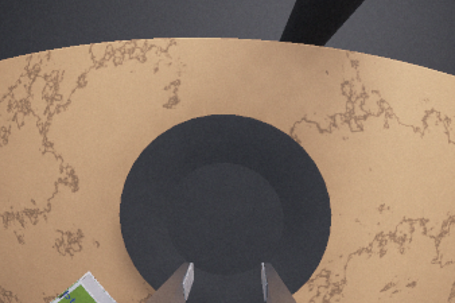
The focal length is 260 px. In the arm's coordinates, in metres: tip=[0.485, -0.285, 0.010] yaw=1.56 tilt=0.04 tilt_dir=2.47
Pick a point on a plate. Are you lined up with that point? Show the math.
Plate: at (225, 212)
Spot straight below the gripper: (230, 230)
Error right in the picture ≈ -0.004 m
Error up in the picture ≈ 0.017 m
Picture right, in the arm's axes = (cos(yaw), sin(yaw)) = (cos(1.56), sin(1.56)) = (0.011, 1.000)
Picture up, in the arm's axes = (-sin(yaw), cos(yaw)) = (-1.000, 0.011)
Move = error right × picture right + error up × picture up = -0.004 × (0.011, 1.000) + 0.017 × (-1.000, 0.011) = (-0.017, -0.004) m
Target = tip + move = (0.485, -0.285) + (-0.017, -0.004) = (0.468, -0.289) m
Length of the move = √((-0.017)² + (-0.004)²) = 0.017 m
Lined up (within 0.02 m)? 0.017 < 0.02, so yes
